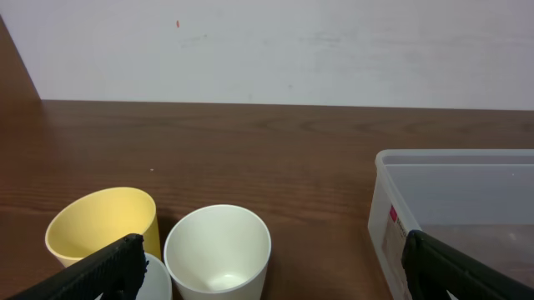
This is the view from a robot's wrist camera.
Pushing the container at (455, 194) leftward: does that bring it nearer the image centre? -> yes
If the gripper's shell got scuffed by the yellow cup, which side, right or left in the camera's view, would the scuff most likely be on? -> left
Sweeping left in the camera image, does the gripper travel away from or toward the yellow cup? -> toward
